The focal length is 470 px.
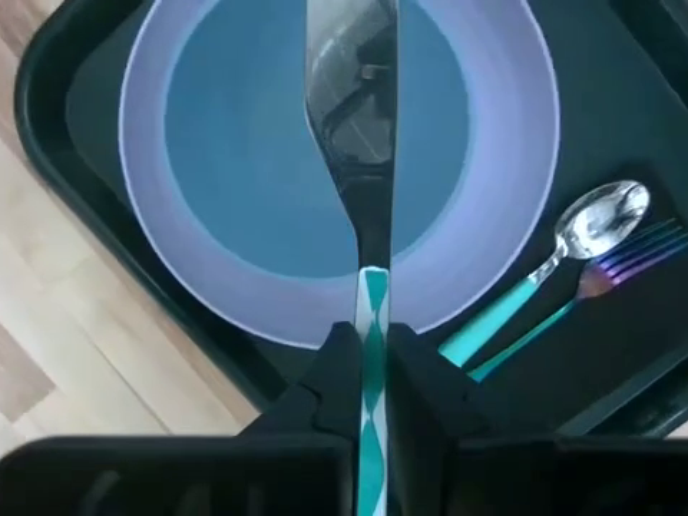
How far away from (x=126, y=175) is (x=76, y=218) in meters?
0.070

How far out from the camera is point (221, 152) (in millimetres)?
289

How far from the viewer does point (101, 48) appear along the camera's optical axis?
0.287 metres

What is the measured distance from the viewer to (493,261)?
0.915ft

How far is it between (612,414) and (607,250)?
0.114 m

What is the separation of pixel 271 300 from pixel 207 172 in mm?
90

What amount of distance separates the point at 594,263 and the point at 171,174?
0.910 ft

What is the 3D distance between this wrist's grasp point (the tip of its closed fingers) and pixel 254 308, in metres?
0.185

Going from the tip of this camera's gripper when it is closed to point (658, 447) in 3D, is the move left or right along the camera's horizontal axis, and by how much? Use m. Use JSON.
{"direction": "right", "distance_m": 0.018}

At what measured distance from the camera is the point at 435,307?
0.283 m

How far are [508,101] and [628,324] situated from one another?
170mm

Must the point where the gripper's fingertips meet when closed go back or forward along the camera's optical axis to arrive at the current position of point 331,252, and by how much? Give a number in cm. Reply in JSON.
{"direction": "forward", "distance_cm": 18.9}

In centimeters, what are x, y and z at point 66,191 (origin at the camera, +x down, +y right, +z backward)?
(-4.2, -17.4, -28.4)

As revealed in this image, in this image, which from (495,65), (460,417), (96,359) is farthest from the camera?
(96,359)

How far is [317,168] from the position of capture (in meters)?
0.292

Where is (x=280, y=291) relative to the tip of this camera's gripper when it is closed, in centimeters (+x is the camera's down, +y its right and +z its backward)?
(0.2, -4.6, -18.2)

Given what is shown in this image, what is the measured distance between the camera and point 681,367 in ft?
1.050

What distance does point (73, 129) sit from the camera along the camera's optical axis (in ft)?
0.963

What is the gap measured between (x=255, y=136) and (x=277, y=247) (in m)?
0.070

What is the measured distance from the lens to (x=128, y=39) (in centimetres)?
28.7

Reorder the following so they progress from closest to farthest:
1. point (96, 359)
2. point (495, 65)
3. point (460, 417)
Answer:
point (460, 417) < point (495, 65) < point (96, 359)

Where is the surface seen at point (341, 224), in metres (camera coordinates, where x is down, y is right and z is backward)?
(-0.021, -0.002, -0.298)

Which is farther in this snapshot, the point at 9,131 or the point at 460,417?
the point at 9,131

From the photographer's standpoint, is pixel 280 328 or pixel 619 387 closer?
pixel 280 328

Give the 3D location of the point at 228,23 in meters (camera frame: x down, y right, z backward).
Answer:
(-0.140, -0.069, -0.275)

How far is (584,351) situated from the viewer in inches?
12.58

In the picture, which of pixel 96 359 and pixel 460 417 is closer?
pixel 460 417
